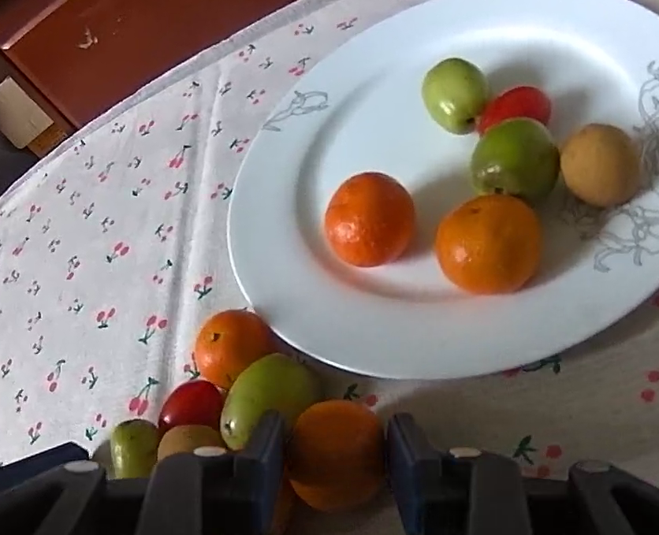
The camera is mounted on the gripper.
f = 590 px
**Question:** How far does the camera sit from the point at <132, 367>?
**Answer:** Roughly 25.4 cm.

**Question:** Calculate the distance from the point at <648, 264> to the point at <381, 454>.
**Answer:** Roughly 9.5 cm.

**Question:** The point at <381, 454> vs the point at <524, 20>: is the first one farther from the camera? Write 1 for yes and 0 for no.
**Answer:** 0

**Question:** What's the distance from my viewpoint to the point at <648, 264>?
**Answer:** Roughly 15.3 cm.

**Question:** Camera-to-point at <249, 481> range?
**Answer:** Roughly 9.8 cm.

